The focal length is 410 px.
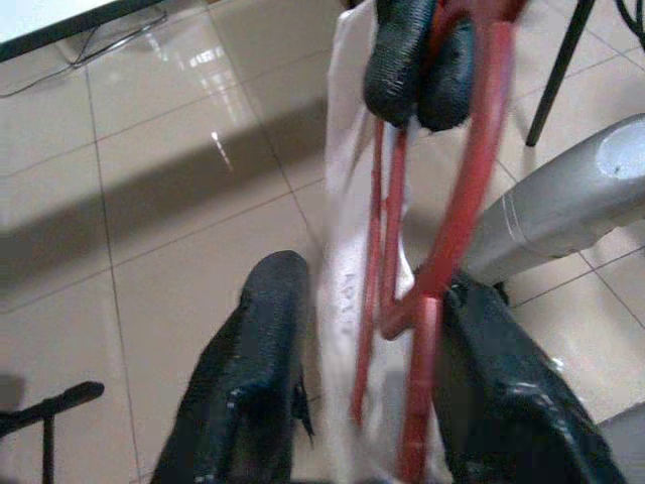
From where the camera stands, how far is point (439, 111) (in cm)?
9.7

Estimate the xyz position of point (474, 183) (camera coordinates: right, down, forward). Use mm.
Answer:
(22, -9, 60)

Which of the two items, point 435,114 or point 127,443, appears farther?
point 127,443

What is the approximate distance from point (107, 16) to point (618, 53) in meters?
1.39

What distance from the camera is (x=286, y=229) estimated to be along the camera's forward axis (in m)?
1.08

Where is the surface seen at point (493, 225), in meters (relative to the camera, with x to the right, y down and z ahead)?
(0.194, -0.025, 0.469)

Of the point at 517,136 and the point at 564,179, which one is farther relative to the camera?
the point at 517,136

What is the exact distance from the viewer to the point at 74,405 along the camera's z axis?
3.007 ft

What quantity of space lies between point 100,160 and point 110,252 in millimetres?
352

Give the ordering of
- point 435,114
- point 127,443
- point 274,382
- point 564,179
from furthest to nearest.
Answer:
1. point 127,443
2. point 564,179
3. point 435,114
4. point 274,382

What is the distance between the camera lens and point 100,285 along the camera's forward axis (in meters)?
1.05

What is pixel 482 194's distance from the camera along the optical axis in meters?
0.06

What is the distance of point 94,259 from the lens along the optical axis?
3.581 feet

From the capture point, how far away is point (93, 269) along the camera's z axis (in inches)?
42.39

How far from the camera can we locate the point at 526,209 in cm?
41.5

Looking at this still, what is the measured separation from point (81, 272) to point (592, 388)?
49.08 inches

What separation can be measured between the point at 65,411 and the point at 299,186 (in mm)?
791

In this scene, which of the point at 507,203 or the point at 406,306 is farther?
the point at 507,203

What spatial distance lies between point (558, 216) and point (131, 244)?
3.421ft

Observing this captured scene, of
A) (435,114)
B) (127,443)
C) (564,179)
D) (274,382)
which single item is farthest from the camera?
(127,443)

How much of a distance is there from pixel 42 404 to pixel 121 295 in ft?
0.94

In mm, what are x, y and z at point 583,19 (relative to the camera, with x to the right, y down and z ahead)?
(537, -477, 837)

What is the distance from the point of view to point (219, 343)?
0.07 metres
